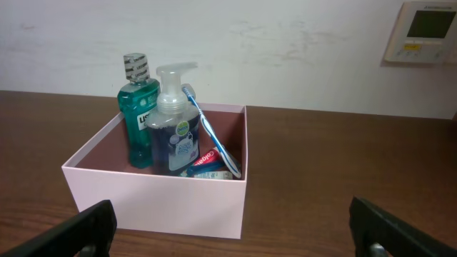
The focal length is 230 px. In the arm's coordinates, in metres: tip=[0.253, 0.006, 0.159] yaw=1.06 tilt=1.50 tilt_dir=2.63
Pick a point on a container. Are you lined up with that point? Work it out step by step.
Container: at (162, 203)
Going straight down, the gripper lands: below the image
Offset right in the image ≈ -0.065 m
Offset up in the image ≈ 0.114 m
Image right, in the arm's axes = (cos(yaw), sin(yaw)) = (cos(1.06), sin(1.06)) = (0.489, 0.872)
Image up, in the arm's axes = (-sin(yaw), cos(yaw)) = (-0.872, 0.489)
Move = offset right · image right + offset up · image up = -0.065 · (0.489, 0.872) + 0.114 · (-0.872, 0.489) = (-0.131, -0.001) m
Goal = tip + move = (0.253, 0.006) + (-0.131, -0.001) = (0.122, 0.005) m
Length of the move = √((-0.131)² + (-0.001)²) = 0.131 m
Lined up (within 0.02 m)? 0.131 ≥ 0.02, so no
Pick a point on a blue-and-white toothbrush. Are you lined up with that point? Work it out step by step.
Blue-and-white toothbrush: at (232, 164)
Going straight down, the gripper lands: below the image
Offset right in the image ≈ 0.014 m
Offset up in the image ≈ 0.213 m
Image right, in the arm's axes = (cos(yaw), sin(yaw)) = (cos(1.06), sin(1.06)) = (0.489, 0.872)
Image up, in the arm's axes = (-sin(yaw), cos(yaw)) = (-0.872, 0.489)
Move = offset right · image right + offset up · image up = 0.014 · (0.489, 0.872) + 0.213 · (-0.872, 0.489) = (-0.179, 0.116) m
Goal = tip + move = (0.253, 0.006) + (-0.179, 0.116) = (0.074, 0.122) m
Length of the move = √((-0.179)² + 0.116²) = 0.213 m
Lined up (within 0.02 m)? 0.213 ≥ 0.02, so no
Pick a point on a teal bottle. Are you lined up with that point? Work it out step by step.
Teal bottle: at (137, 96)
Going straight down, the gripper lands: below the image
Offset right in the image ≈ -0.123 m
Offset up in the image ≈ 0.235 m
Image right, in the arm's axes = (cos(yaw), sin(yaw)) = (cos(1.06), sin(1.06)) = (0.489, 0.872)
Image up, in the arm's axes = (-sin(yaw), cos(yaw)) = (-0.872, 0.489)
Move = offset right · image right + offset up · image up = -0.123 · (0.489, 0.872) + 0.235 · (-0.872, 0.489) = (-0.265, 0.008) m
Goal = tip + move = (0.253, 0.006) + (-0.265, 0.008) = (-0.012, 0.014) m
Length of the move = √((-0.265)² + 0.008²) = 0.265 m
Lined up (within 0.02 m)? 0.265 ≥ 0.02, so no
